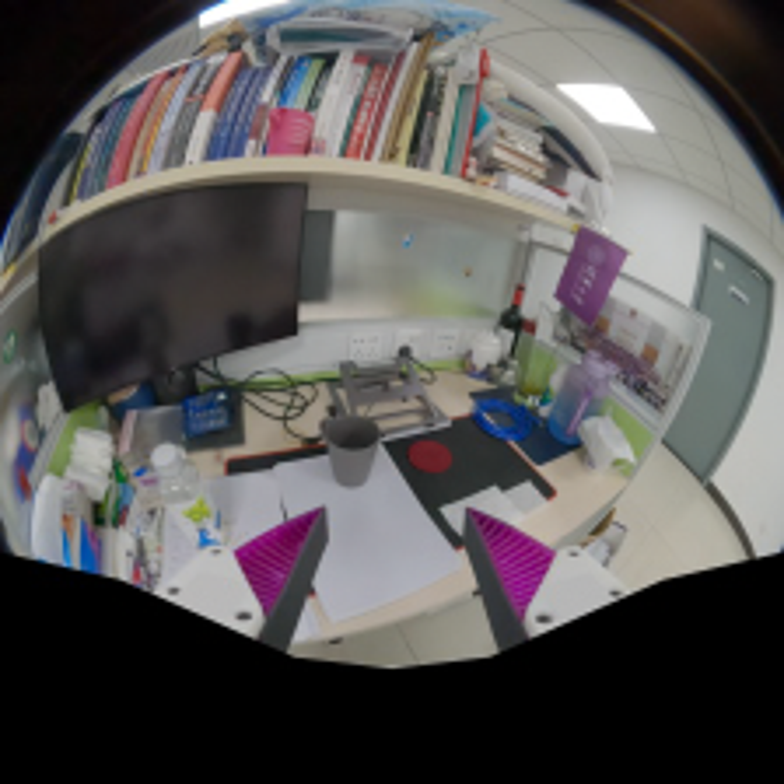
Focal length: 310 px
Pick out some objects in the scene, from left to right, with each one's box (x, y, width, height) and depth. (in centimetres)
1. black desk mat: [228, 416, 328, 130], 59.0 cm
2. white paper sheet: [273, 448, 189, 175], 40.6 cm
3. gray cup: [322, 416, 60, 70], 51.6 cm
4. red round coaster: [410, 441, 42, 31], 58.0 cm
5. white paper sheet: [441, 486, 84, 50], 50.0 cm
6. black desk mat: [469, 388, 112, 78], 64.2 cm
7. blue cable coil: [472, 399, 64, 42], 71.3 cm
8. purple booklet: [556, 228, 70, 98], 48.5 cm

